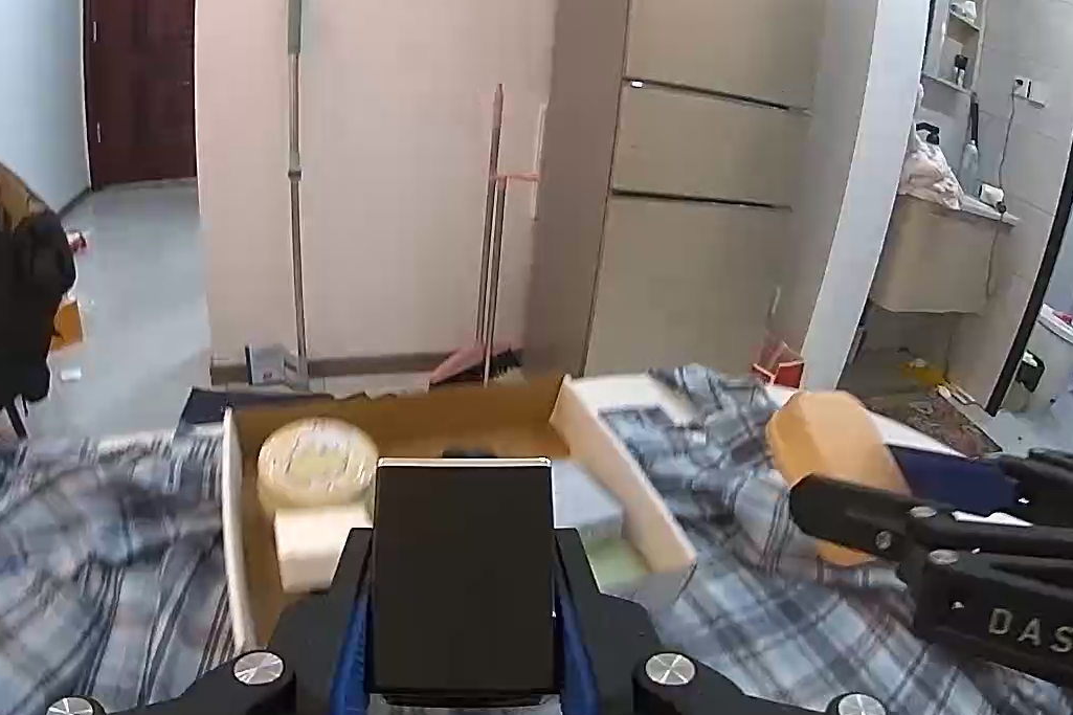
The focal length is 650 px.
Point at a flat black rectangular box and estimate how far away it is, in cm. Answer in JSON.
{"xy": [465, 580], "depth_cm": 9.8}
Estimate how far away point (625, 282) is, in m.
1.453
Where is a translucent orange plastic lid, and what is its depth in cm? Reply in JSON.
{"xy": [826, 449], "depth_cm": 18.2}
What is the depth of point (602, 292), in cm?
145.7
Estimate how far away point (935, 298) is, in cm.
179.8
